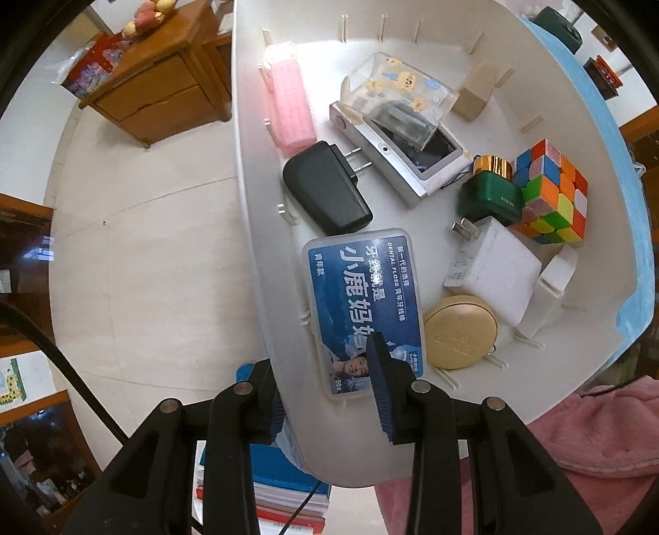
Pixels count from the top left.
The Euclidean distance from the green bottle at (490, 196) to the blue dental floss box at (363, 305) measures 0.206 m.
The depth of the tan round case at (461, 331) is 0.263 m.
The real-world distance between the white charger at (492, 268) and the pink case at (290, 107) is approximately 0.325 m.
